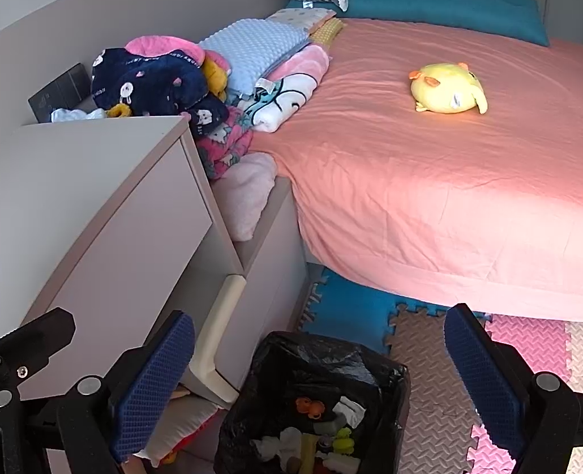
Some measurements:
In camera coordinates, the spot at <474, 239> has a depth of 71.4cm.
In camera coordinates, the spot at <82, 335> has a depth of 29.5cm.
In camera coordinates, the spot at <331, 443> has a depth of 74.3cm.
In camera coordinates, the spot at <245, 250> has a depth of 67.4cm.
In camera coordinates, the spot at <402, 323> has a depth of 95.6cm.
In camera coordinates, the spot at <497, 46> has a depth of 118.0cm.
